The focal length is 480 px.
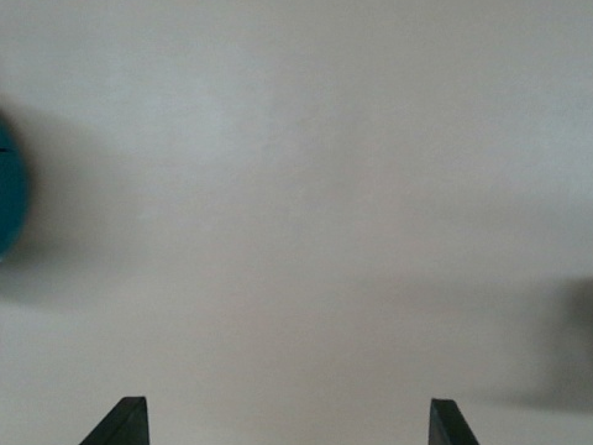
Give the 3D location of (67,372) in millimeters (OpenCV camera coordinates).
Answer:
(-296, 195, 619)

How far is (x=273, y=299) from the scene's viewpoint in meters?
0.57

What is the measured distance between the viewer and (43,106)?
0.57 m

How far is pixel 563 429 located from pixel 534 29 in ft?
1.49

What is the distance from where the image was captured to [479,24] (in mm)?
496

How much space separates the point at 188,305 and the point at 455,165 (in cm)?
35.2

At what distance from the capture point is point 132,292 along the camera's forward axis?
1.939 feet

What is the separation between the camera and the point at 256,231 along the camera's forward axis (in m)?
0.56

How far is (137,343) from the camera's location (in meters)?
0.60

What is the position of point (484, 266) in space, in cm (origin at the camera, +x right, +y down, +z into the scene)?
(21.3, 5.0, 52.9)

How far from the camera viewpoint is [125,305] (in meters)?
0.59

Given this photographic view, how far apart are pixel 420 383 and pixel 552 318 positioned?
170 millimetres

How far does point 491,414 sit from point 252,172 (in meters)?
0.40

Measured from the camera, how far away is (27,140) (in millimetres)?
582

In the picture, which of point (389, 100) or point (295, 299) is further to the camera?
point (295, 299)

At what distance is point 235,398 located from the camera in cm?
59.3

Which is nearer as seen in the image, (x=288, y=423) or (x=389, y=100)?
(x=389, y=100)

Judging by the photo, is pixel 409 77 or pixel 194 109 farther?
pixel 194 109

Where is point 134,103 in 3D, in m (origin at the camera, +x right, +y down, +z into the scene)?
(-0.184, -0.134, 0.558)

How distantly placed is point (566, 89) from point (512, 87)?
5.6 centimetres

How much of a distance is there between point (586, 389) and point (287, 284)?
37.2 cm
